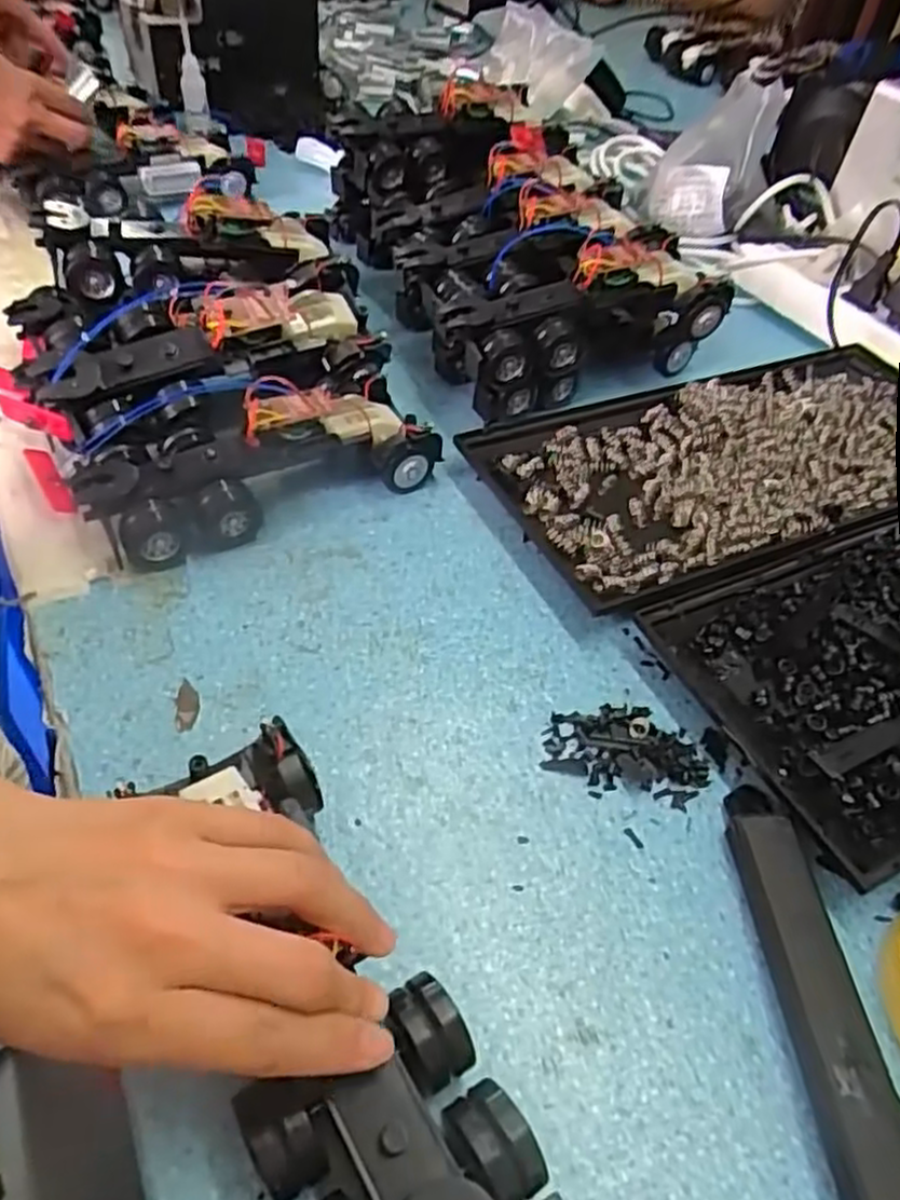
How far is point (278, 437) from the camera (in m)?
0.41
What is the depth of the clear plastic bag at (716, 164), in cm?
70.2
